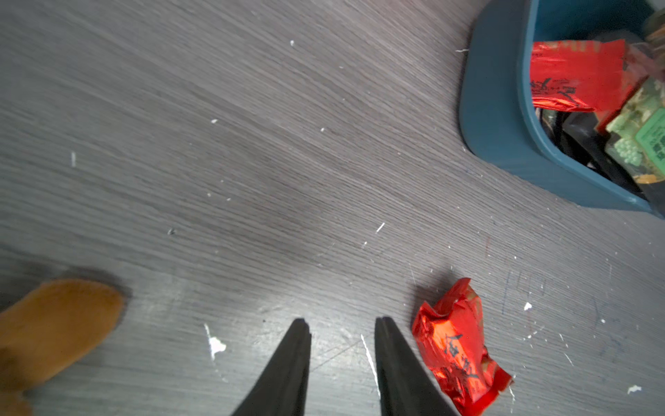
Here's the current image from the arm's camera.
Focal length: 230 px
### Would a move to the left bring the gripper in line with the red tea bag at column 446, row 330? Reply YES or NO.
NO

### Would a move to the left bring the gripper in line with the blue box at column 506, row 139? Reply YES or NO.
NO

### From the camera's perspective on the wrist, up or down to point at the blue box?
Up

### 7cm forward along the gripper axis — would that still leave it short of the blue box? Reply YES or NO.
YES

### What is the projected distance from the fingertips to the red tea bag at column 446, row 330 along the approach direction (cm)? A rough figure will do.
About 5cm

